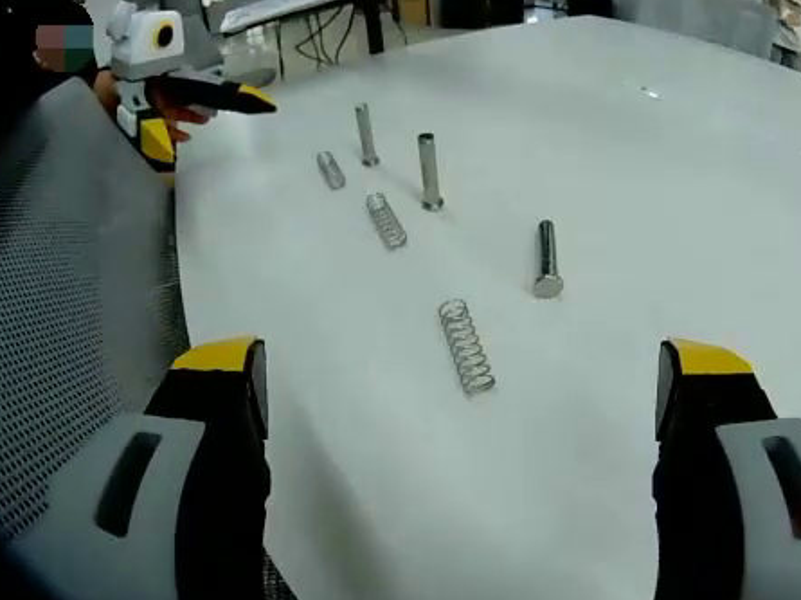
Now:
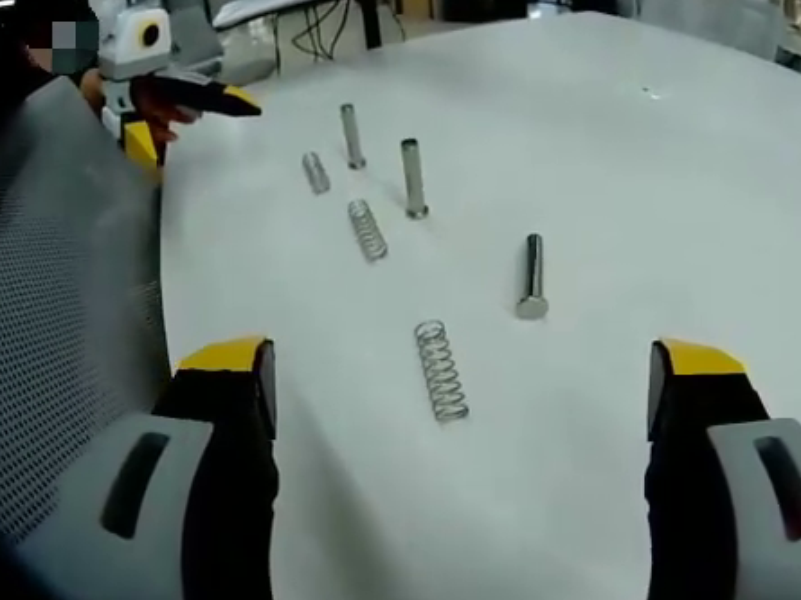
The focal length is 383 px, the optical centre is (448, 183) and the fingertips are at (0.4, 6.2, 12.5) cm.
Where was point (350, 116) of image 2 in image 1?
[364, 115]
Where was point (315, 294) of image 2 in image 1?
[336, 283]
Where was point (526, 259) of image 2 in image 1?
[539, 243]
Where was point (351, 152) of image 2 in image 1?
[365, 150]
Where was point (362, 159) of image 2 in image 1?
[376, 157]
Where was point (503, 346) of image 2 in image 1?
[523, 322]
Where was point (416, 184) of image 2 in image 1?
[432, 177]
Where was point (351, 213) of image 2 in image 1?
[369, 206]
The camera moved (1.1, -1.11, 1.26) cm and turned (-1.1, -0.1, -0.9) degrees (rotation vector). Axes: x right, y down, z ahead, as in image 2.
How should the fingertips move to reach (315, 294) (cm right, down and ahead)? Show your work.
In image 1: (336, 283)
Lens distortion: too large to triangulate
Depth ≈ 21.6 cm
Right of the camera ≈ -8.1 cm
Down from the camera ≈ 6.8 cm
From the fingertips = (right, down, depth) - fingertips = (-8.1, 6.8, 21.6) - (0.4, 6.2, 12.5) = (-8.5, 0.6, 9.1) cm
Would the fingertips close on that exact spot? no
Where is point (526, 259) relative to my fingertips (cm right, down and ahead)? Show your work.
In image 1: (539, 243)
Lens distortion: small
With the camera's turn undone = (539, 243) rotated by (1.1, 0.1, 0.9) degrees = (539, 237)
Parallax in y = 237 - 259 = -22 px
Pixels from centre = 237 - 183 = 54 px
Depth = (focal length × move down - pixels from centre × move ahead) / parallax = (383 × (-1.11) - 54 × 1.26) / (-22) = (-425.13 - 68.04) / (-22) = -493.17 / (-22) = 22.4 cm
Right of the camera ≈ 4.7 cm
Down from the camera ≈ 4.6 cm
From the fingertips = (right, down, depth) - fingertips = (4.7, 4.6, 22.4) - (0.4, 6.2, 12.5) = (4.3, -1.6, 9.9) cm
Would the fingertips close on that exact spot? no
